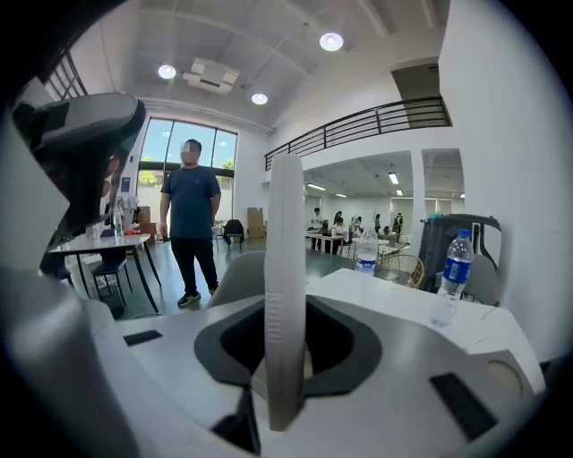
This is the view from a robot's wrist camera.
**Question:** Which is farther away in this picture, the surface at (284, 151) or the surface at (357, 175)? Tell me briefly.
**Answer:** The surface at (284, 151), by depth.

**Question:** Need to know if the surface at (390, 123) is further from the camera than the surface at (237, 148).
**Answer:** no

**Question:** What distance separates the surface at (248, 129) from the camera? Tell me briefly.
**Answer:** Maybe 4.84 metres.

